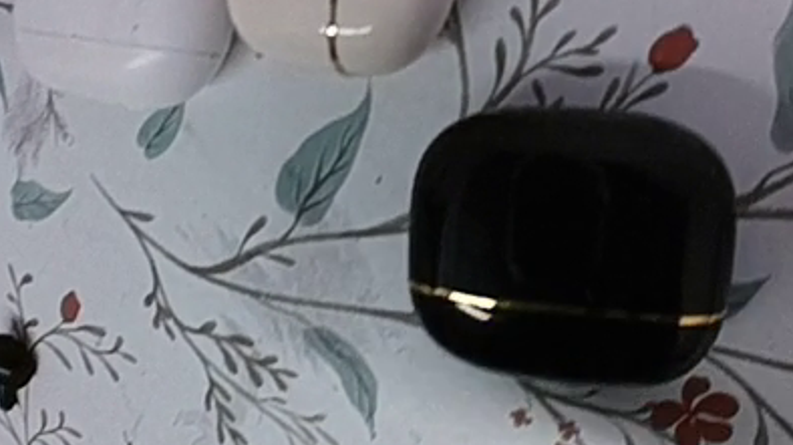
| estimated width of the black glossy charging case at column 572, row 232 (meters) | 0.05 |
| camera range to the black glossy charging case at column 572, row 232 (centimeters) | 10 |
